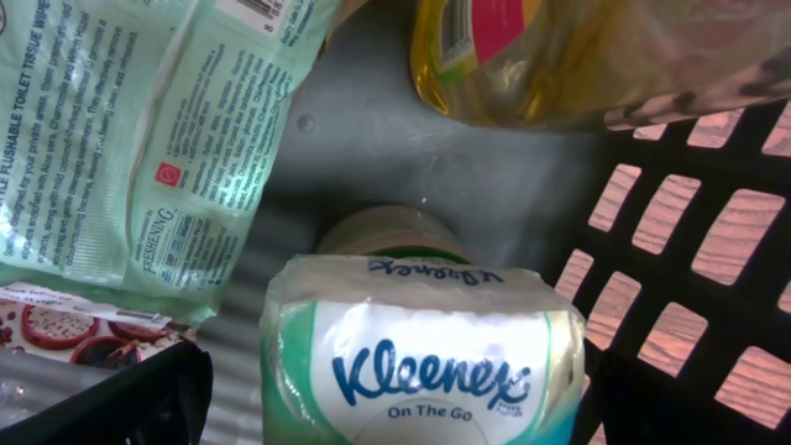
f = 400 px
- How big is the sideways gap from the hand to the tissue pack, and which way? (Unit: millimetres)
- 5 mm to the right
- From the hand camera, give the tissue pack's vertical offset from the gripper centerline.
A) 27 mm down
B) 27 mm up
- B)
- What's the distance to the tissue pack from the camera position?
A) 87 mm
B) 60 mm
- B)
